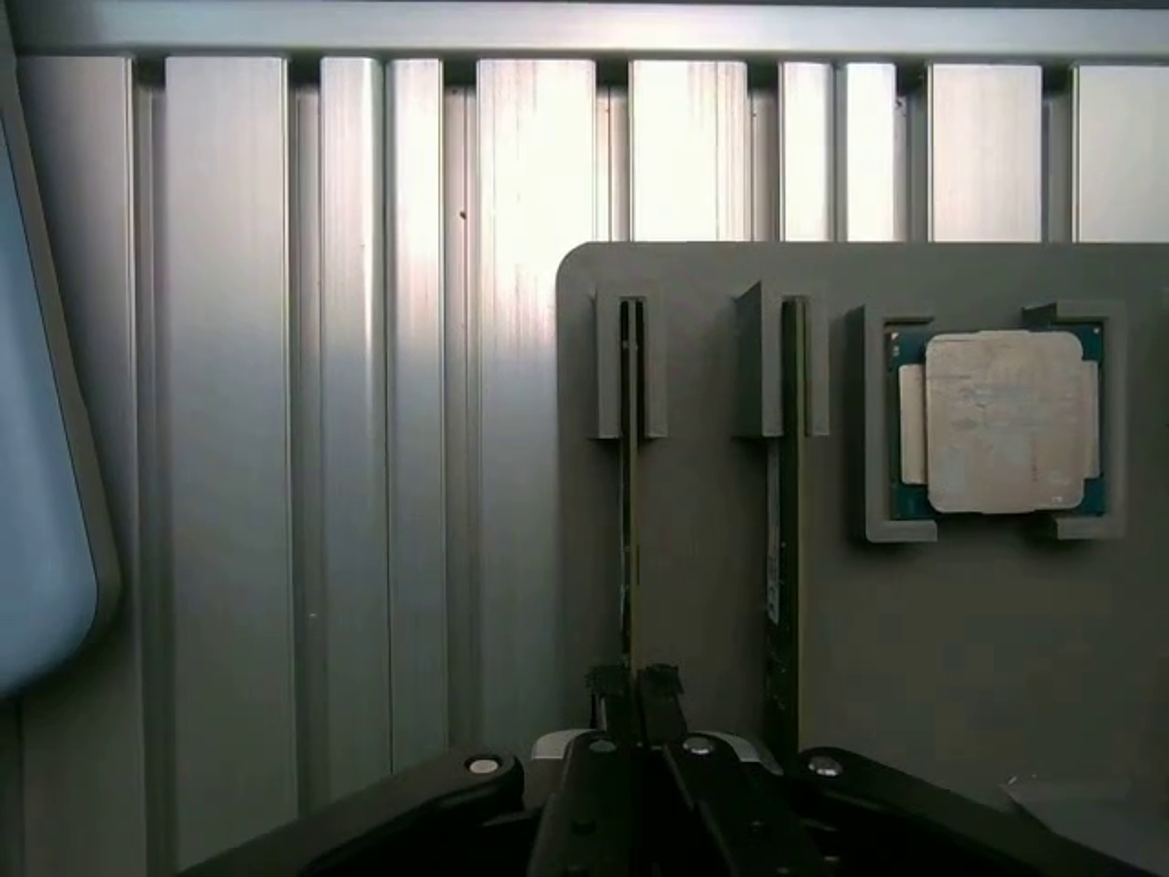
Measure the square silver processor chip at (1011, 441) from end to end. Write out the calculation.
Real size ≈ 4.3 cm
Endpoints: (1011, 331), (1011, 512)
Size in the image = 512 - 331 = 181 px
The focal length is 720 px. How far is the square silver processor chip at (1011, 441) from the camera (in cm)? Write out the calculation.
Depth = focal length · real size / size in the image = 720 · 4.3 / 181 = 17.1 cm
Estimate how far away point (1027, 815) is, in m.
0.18
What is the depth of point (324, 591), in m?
0.19
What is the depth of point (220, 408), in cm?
18.4
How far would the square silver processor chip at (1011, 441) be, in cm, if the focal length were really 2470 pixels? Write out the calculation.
Depth = focal length · real size / size in the image = 2470 · 4.3 / 181 = 58.7 cm
